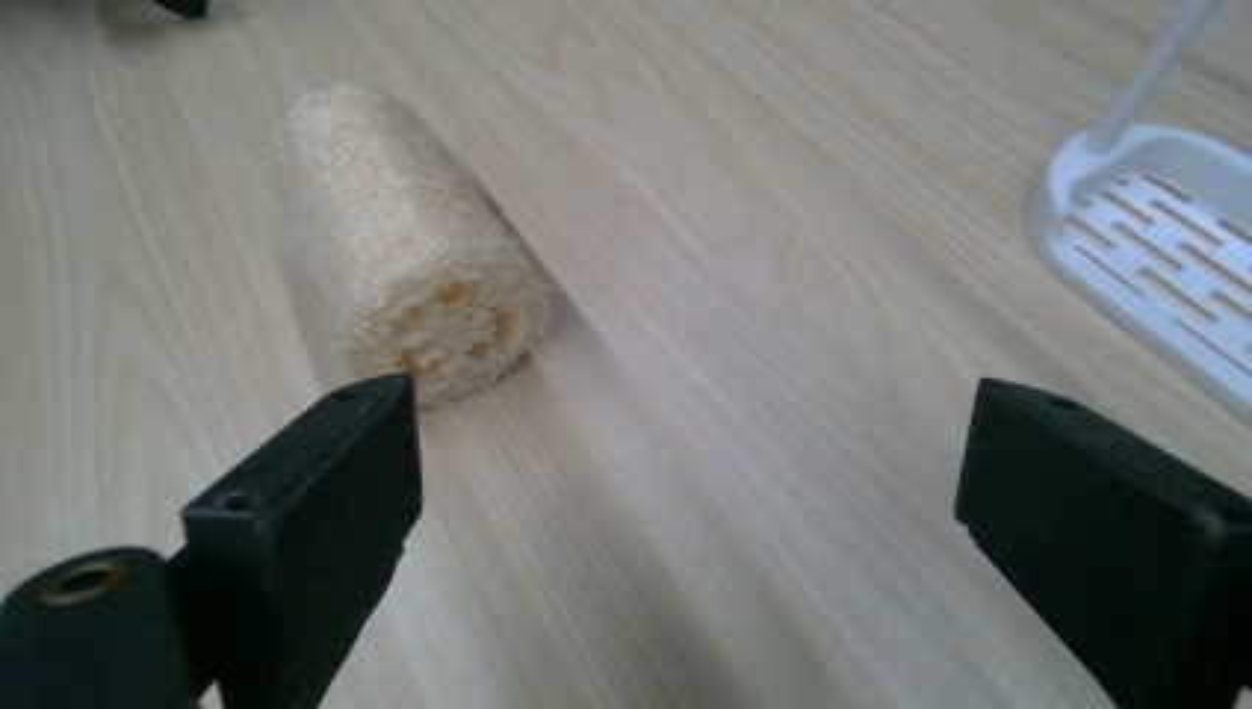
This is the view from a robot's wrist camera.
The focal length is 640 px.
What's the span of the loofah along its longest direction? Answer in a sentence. The span of the loofah along its longest direction is 87 mm.
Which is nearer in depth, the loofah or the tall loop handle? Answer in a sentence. Between the loofah and the tall loop handle, the one closer to the camera is the loofah.
